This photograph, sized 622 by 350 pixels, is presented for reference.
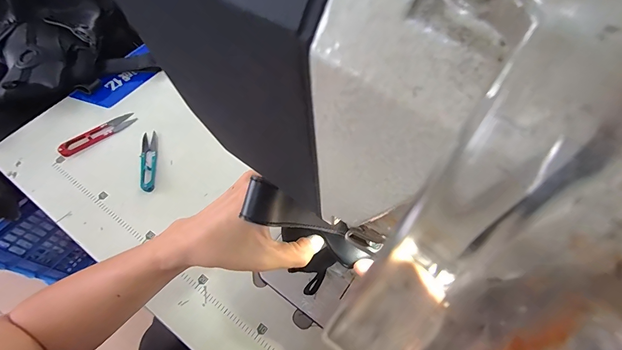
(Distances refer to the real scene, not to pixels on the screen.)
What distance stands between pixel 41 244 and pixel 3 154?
0.32 meters

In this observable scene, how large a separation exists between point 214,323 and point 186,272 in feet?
0.24

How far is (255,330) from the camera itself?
1.348ft

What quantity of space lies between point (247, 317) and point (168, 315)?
0.321 ft

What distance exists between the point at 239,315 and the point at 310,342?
94mm

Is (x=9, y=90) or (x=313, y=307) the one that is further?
(x=9, y=90)

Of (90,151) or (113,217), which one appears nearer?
(113,217)

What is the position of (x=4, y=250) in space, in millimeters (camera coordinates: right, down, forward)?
(-622, 153, 681)

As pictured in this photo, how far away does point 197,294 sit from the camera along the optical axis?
0.43 meters

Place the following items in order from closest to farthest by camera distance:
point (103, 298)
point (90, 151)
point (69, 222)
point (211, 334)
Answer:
point (103, 298), point (211, 334), point (69, 222), point (90, 151)

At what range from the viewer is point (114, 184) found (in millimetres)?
493

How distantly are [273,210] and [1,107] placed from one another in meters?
0.58

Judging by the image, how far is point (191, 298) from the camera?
1.391 ft

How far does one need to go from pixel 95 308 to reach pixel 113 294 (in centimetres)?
2.0

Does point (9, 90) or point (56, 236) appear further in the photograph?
point (56, 236)

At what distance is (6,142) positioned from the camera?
20.44 inches

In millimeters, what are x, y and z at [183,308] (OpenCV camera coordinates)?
(-159, 166, 418)

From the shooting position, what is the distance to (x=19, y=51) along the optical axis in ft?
1.86

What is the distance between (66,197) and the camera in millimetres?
481

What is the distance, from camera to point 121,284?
0.29 metres

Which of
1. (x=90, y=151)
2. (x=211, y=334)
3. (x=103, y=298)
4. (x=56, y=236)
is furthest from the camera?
(x=56, y=236)

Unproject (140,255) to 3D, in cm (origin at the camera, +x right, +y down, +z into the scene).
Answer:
(-14.9, 7.0, 29.3)

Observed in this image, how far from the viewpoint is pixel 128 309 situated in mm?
321
